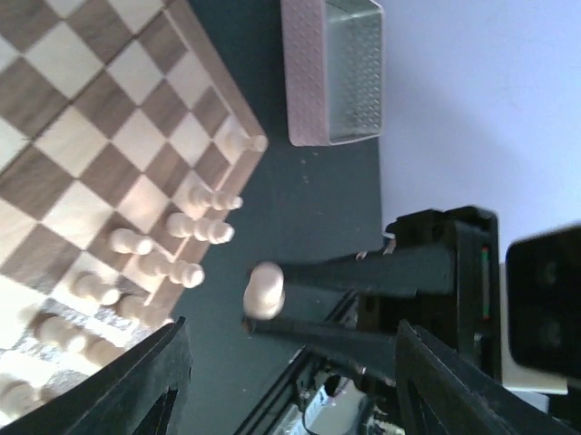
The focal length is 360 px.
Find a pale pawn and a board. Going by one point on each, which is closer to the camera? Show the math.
Pale pawn: at (55, 331), depth: about 19.2 cm
Board: at (122, 101), depth: about 21.9 cm
Compare the depths: 19.2 < 21.9
Answer: pale pawn
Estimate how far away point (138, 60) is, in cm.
22.5
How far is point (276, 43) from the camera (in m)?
0.377
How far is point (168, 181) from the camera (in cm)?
25.5
